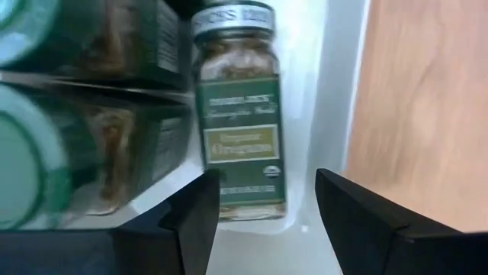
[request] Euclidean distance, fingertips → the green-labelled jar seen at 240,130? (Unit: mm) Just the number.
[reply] 27
